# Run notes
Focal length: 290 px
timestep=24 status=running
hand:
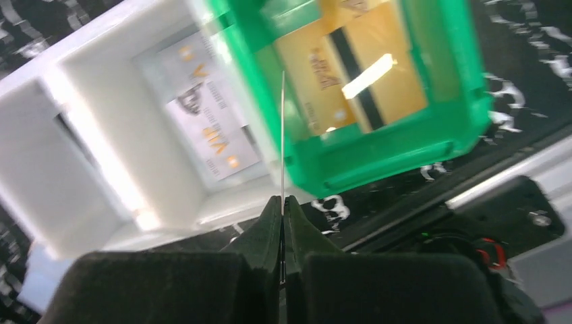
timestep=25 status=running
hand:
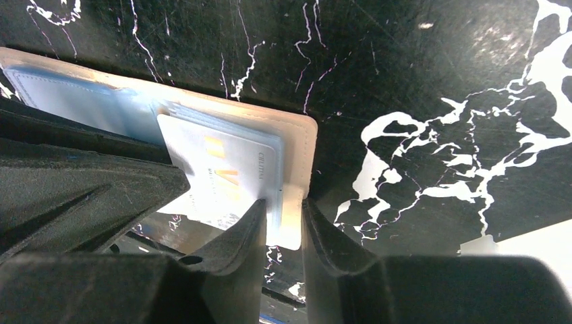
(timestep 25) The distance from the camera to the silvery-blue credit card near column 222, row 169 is 14.1 cm.
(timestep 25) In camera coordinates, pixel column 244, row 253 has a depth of 8.3 cm.
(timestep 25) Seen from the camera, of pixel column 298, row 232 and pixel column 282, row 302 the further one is pixel column 282, row 302.
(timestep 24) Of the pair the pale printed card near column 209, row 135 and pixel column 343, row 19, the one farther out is the pale printed card near column 209, row 135.
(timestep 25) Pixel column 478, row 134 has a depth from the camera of 9.4 cm.
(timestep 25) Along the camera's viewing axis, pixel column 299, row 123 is 11.4 cm out.
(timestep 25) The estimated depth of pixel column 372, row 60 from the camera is 8.8 cm.
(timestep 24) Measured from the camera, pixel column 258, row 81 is 17.2 cm away.
